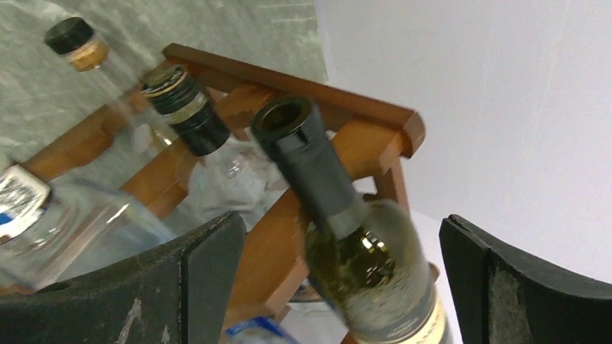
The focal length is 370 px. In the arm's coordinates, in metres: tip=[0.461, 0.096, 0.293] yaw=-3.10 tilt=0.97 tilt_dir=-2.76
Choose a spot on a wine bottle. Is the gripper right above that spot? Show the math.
Wine bottle: pixel (370, 275)
Going straight down, the gripper lands at: (63, 80)
Error right in the picture ~ 0.028 m
Error up in the picture ~ -0.060 m
Picture right, in the arm's axes = (cos(yaw), sin(yaw)) = (cos(-3.10), sin(-3.10)) = (-0.999, -0.042)
Picture up, in the arm's axes = (-sin(yaw), cos(yaw)) = (0.042, -0.999)
Move = error right * picture right + error up * picture up = 0.028 * (-0.999, -0.042) + (-0.060) * (0.042, -0.999) = (-0.030, 0.059) m
New position = tip + move = (0.461, 0.096) + (-0.030, 0.059) = (0.431, 0.155) m
Distance to move = sqrt((-0.030)**2 + 0.059**2) = 0.066 m
Lined up (within 0.02 m)? 0.066 >= 0.02, so no
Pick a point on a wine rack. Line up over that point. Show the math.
Wine rack: pixel (377, 128)
Going straight down, the gripper lands at: (63, 80)
Error right in the picture ~ 0.079 m
Error up in the picture ~ -0.001 m
Picture right, in the arm's axes = (cos(yaw), sin(yaw)) = (cos(-3.10), sin(-3.10)) = (-0.999, -0.042)
Picture up, in the arm's axes = (-sin(yaw), cos(yaw)) = (0.042, -0.999)
Move = error right * picture right + error up * picture up = 0.079 * (-0.999, -0.042) + (-0.001) * (0.042, -0.999) = (-0.079, -0.002) m
New position = tip + move = (0.461, 0.096) + (-0.079, -0.002) = (0.382, 0.094) m
Distance to move = sqrt((-0.079)**2 + (-0.002)**2) = 0.079 m
Lined up before the move (within 0.02 m)? 0.079 >= 0.02, so no
